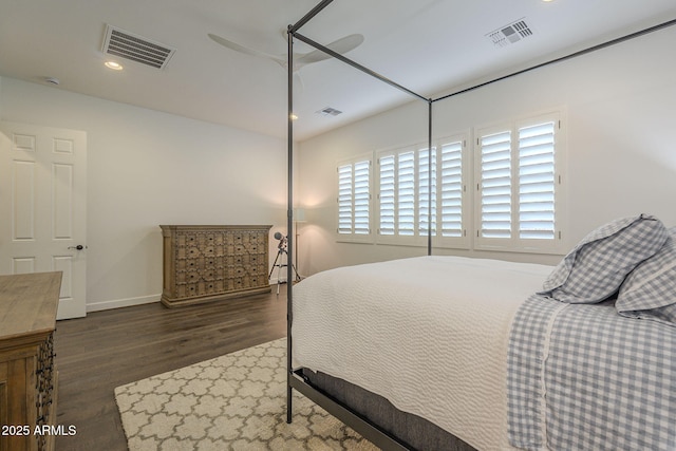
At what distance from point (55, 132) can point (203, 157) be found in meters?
1.75

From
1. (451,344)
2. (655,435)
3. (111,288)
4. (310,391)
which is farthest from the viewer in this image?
(111,288)

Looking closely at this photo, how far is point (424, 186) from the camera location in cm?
380

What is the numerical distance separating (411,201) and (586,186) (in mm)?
1787

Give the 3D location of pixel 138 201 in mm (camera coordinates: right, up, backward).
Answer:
(-2836, 346, -4289)

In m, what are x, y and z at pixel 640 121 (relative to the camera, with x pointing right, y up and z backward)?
(2.42, 0.83, -2.41)

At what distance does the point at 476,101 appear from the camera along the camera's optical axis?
3.36 meters

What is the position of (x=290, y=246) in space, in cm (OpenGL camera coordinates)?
(-28, -13, -182)

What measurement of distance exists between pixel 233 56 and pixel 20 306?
2.65m

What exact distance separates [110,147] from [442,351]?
4.80 meters

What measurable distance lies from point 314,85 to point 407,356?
3.27m

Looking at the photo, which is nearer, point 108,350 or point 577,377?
point 577,377

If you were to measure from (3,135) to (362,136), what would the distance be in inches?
169

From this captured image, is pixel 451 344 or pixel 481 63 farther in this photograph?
pixel 481 63

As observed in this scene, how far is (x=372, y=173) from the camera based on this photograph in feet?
14.8

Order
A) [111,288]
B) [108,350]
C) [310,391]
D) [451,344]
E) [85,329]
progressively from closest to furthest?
1. [451,344]
2. [310,391]
3. [108,350]
4. [85,329]
5. [111,288]

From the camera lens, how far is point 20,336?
3.01ft

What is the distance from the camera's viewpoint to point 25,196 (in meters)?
3.39

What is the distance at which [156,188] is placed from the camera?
14.5ft

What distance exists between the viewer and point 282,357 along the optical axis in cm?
262

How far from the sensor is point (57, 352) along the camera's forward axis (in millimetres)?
2705

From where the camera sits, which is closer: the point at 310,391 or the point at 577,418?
the point at 577,418

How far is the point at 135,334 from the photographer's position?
315 centimetres
